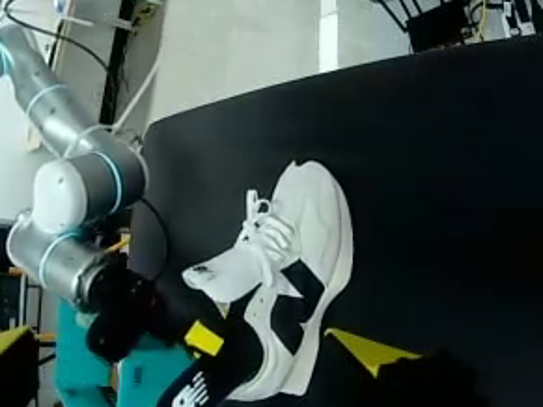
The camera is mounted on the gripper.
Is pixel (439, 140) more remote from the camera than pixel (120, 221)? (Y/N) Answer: N
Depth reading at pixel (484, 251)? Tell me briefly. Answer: About 12.9 inches from the camera.
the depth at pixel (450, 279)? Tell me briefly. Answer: It's about 13.8 inches away.
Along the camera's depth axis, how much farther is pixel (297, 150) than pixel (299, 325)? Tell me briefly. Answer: Close to 3.8 inches.
